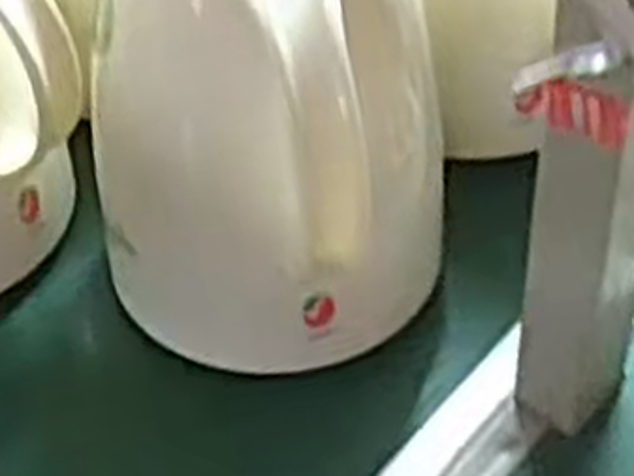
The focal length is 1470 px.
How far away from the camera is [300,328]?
59.6 centimetres

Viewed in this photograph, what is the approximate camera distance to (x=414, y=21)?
1.885 ft

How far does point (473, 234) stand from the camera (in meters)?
0.665

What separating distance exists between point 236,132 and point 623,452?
0.669 ft

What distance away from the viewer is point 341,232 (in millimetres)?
517

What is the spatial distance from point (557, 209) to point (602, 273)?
0.029m

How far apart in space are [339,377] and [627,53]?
0.797ft

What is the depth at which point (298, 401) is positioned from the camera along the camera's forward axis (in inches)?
25.20

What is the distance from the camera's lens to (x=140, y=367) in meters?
0.641

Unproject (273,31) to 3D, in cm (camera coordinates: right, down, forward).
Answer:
(-1.4, -6.9, 48.6)

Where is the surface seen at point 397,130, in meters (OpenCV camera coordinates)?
(0.032, -0.042, 0.580)

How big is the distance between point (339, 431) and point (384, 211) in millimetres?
109

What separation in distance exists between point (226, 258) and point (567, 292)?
13.8cm

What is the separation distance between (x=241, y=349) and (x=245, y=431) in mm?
48

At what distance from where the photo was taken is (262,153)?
56.0cm

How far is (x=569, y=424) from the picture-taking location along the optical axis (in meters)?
0.593

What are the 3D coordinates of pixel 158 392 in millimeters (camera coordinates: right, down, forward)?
(-69, 67, 639)

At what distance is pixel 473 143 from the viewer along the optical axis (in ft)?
2.188
